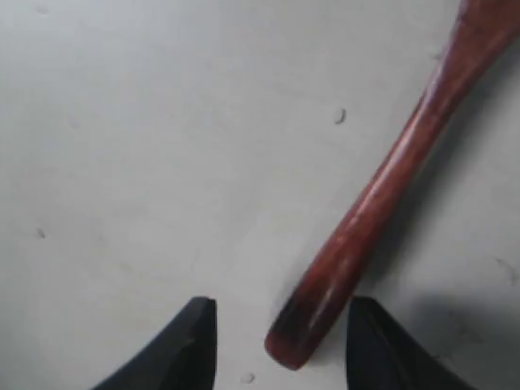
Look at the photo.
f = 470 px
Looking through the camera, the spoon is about 0.10 m away.
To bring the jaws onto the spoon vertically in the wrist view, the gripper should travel 0.07 m up.
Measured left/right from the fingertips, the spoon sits 0.04 m right.
